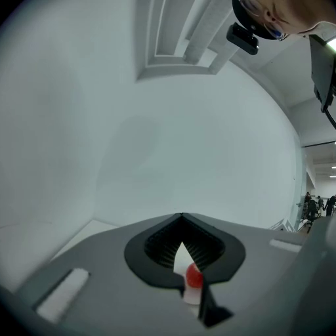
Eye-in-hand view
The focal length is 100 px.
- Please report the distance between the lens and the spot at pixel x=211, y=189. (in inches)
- 21.3 in
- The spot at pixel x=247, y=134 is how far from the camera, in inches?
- 24.5 in
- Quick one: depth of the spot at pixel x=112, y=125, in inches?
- 18.6 in
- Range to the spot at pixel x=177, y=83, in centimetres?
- 54.5 cm
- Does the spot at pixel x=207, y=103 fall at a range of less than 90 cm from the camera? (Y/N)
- Y
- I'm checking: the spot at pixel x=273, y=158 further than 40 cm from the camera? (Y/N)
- Y
